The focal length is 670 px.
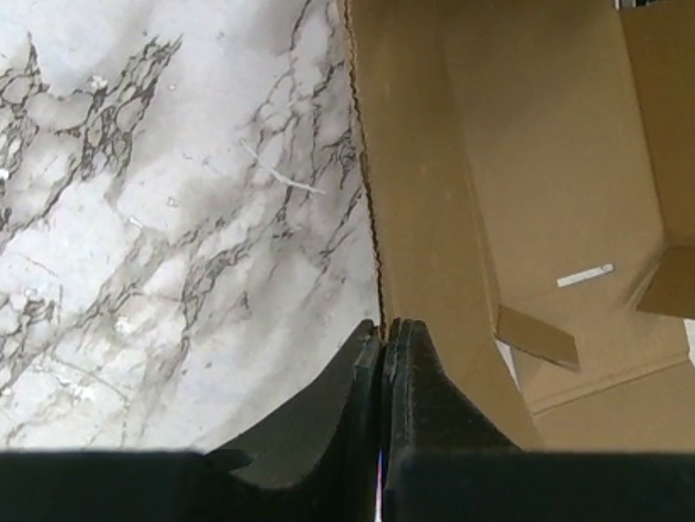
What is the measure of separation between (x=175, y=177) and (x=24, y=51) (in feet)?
0.25

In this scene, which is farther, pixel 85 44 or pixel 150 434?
pixel 150 434

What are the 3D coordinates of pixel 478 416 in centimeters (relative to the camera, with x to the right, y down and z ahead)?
(1.8, 2.1, 8.9)

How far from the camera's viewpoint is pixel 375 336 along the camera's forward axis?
0.13 m

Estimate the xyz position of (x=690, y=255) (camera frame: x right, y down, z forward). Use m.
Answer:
(0.162, -0.003, 0.298)

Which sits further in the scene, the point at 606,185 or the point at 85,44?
the point at 606,185

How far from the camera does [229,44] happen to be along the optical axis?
28.8 cm

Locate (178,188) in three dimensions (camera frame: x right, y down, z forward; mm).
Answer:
(-71, -31, 293)

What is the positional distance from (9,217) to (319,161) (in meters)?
0.13

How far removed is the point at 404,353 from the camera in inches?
4.63

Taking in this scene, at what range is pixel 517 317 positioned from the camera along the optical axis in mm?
304

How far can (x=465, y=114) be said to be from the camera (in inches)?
11.60

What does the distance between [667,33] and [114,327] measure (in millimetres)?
274

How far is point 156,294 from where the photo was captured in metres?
0.30

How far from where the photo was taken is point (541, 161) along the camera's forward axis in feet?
0.98

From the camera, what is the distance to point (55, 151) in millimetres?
288

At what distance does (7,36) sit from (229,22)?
8.7 centimetres

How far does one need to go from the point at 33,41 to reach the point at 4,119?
0.111 feet

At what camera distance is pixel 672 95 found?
0.28m

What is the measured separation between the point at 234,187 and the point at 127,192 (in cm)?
4.4
